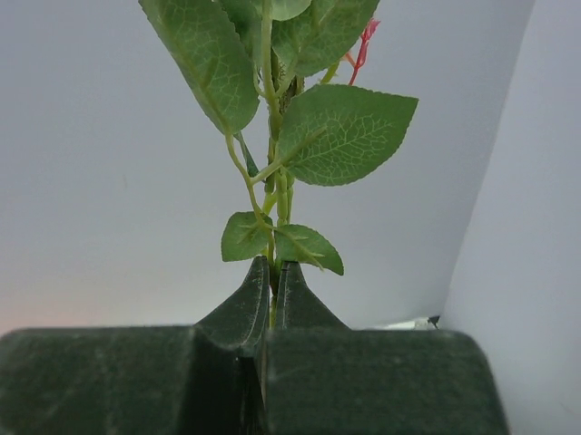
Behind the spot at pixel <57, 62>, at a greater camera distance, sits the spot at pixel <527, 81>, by 4 inches.
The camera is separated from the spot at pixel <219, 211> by 20 inches.
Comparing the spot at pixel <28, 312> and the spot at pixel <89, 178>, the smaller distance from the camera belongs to the spot at pixel <89, 178>.
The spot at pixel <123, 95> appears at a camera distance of 16 inches.
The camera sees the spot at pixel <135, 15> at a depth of 15 inches.
